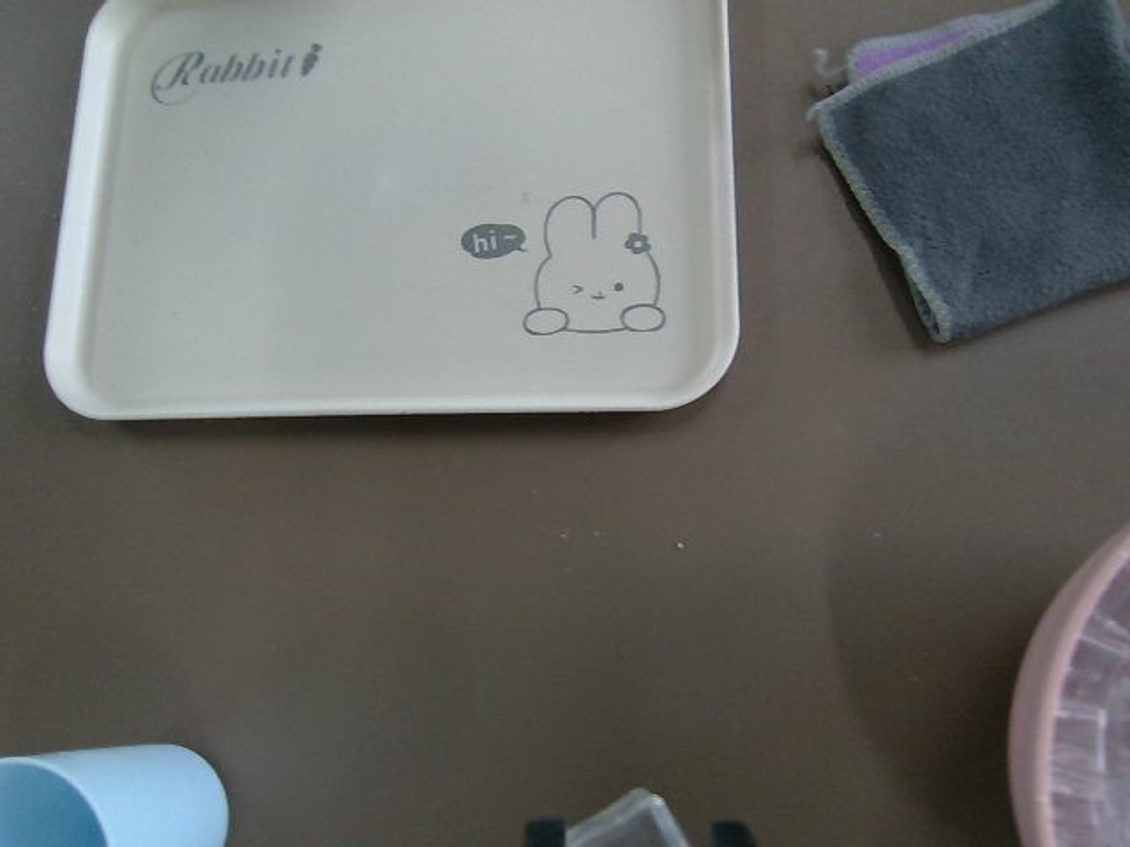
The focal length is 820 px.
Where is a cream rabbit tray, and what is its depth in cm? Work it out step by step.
Pixel: (343, 207)
Opposite edges: (64, 209), (733, 209)
Span in pixels = 733 − 64 = 669 px
Actual span ≈ 31.0 cm
Distance from the camera = focal length × actual span ÷ span in pixels = 820 × 31.0 ÷ 669 = 38.0 cm
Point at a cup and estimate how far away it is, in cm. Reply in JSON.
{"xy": [147, 794], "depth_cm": 28.2}
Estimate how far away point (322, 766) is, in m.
0.327
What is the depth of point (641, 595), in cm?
32.3
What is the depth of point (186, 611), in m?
0.348
